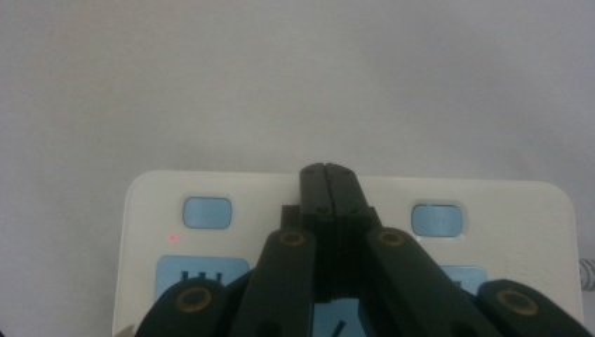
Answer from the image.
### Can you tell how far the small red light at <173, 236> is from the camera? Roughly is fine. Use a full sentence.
In camera coordinates, the small red light at <173, 236> has a depth of 0.11 m.

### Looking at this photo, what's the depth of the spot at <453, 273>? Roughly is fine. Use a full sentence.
Measured from the camera, the spot at <453, 273> is 0.11 m away.

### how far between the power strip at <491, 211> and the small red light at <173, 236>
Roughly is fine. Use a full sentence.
The estimated distance from the small red light at <173, 236> to the power strip at <491, 211> is 0.11 m.

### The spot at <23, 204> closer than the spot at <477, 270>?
no

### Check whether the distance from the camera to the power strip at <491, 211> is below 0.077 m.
no

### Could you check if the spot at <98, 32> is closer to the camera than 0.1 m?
no

